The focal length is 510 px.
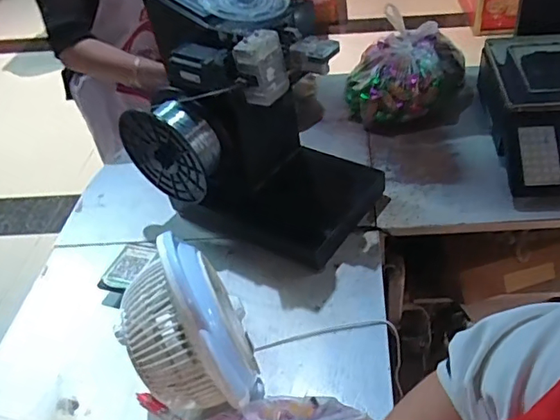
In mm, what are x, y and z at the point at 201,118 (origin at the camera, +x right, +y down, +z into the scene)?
(-131, -159, 922)

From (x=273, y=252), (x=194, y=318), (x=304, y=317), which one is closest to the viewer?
(x=194, y=318)

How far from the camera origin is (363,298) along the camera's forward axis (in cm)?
85.9

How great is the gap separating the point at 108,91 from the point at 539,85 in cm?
100.9

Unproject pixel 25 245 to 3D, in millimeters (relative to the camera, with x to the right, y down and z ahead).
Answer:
(-1039, 145, 2318)

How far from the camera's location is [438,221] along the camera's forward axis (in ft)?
3.127

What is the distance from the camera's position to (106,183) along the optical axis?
46.44 inches

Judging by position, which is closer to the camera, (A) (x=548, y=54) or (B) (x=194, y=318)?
(B) (x=194, y=318)

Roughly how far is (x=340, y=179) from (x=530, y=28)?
0.542 metres

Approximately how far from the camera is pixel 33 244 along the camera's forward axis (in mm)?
2298

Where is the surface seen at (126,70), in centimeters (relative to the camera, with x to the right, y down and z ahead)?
(-32.0, -29.7, 115.8)

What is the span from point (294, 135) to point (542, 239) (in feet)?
2.061

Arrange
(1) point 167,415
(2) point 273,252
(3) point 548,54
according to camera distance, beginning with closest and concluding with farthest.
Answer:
(1) point 167,415
(2) point 273,252
(3) point 548,54

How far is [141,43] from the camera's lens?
4.153 feet

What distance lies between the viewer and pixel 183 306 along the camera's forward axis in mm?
613

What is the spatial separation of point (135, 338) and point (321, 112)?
0.783 meters

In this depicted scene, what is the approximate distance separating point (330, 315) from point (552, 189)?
0.476m

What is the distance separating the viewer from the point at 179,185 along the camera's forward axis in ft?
3.213

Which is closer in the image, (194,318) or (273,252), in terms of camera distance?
(194,318)

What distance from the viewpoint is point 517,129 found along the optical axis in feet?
3.094

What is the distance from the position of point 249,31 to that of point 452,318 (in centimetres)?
89.7

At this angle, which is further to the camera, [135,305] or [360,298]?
[360,298]

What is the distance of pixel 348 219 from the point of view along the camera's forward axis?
3.175 ft
